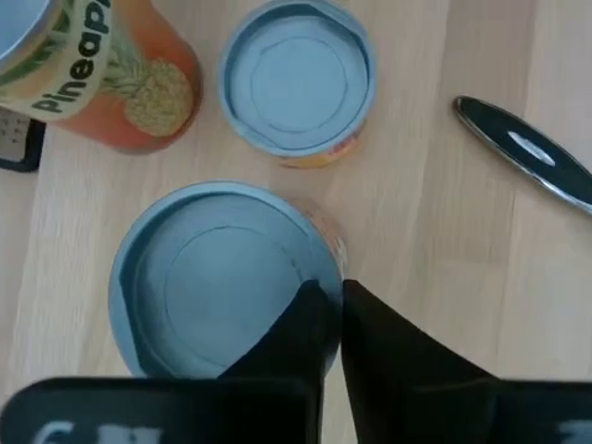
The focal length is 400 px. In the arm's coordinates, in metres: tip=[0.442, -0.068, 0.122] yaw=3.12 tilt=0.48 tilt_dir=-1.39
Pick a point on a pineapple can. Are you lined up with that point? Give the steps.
Pineapple can: at (98, 72)
Going straight down, the gripper lands at: (333, 284)
Gap right in the image ~ -0.072 m
Gap up in the image ~ 0.069 m
Image right, in the arm's axes = (cos(yaw), sin(yaw)) = (cos(3.12), sin(3.12)) = (-1.000, 0.022)
Image up, in the arm's axes = (-sin(yaw), cos(yaw)) = (-0.022, -1.000)
Move = gap right * image right + gap up * image up = -0.072 * (-1.000, 0.022) + 0.069 * (-0.022, -1.000) = (0.070, -0.071) m
Goal = tip + move = (0.442, -0.068) + (0.070, -0.071) = (0.512, -0.139) m
Distance to move = sqrt(0.070**2 + (-0.071)**2) = 0.100 m
Lined up (within 0.02 m)? 0.100 >= 0.02, so no
